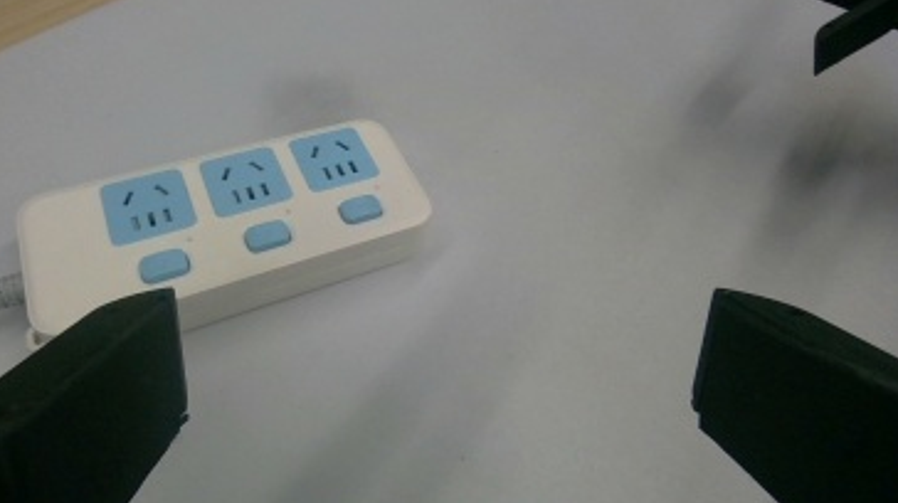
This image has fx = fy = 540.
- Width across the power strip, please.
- roughly 7.2cm
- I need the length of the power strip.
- roughly 16.4cm
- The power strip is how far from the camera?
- roughly 22.5cm
